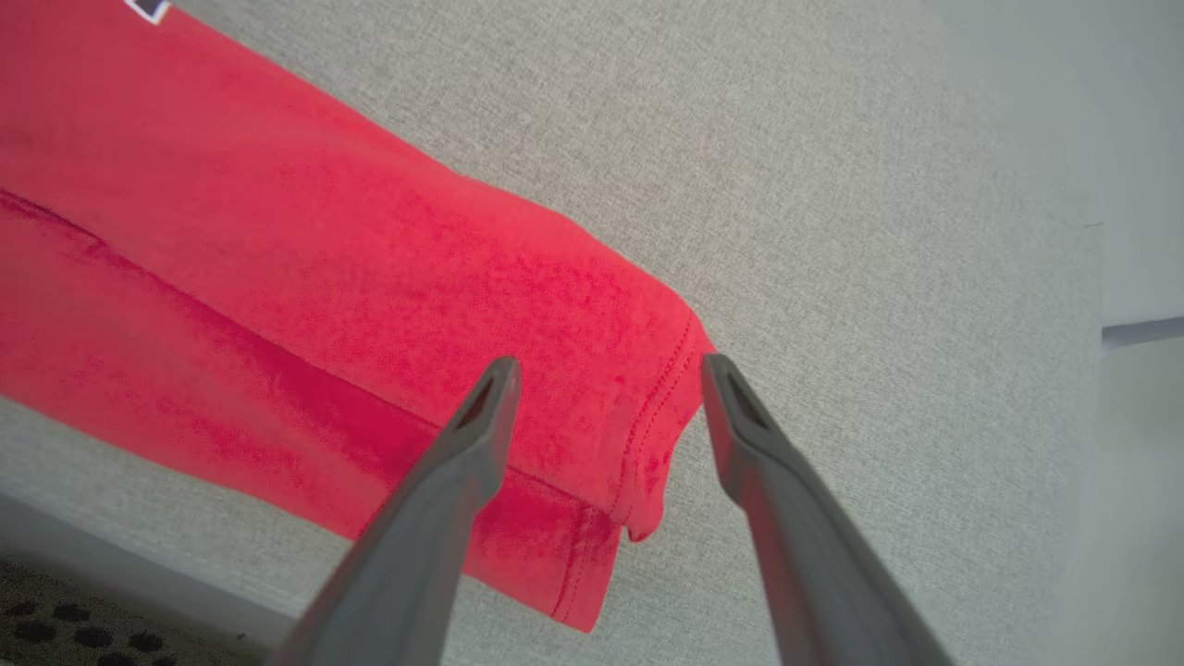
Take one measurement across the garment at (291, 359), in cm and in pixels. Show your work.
True size ≈ 13.8 cm
Edges: (239, 489), (383, 130)
Size in pixels = √((383 − 239)² + (489 − 130)²) = 387 px
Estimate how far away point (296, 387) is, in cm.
15.0
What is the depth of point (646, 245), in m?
0.200
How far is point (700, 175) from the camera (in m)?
0.213
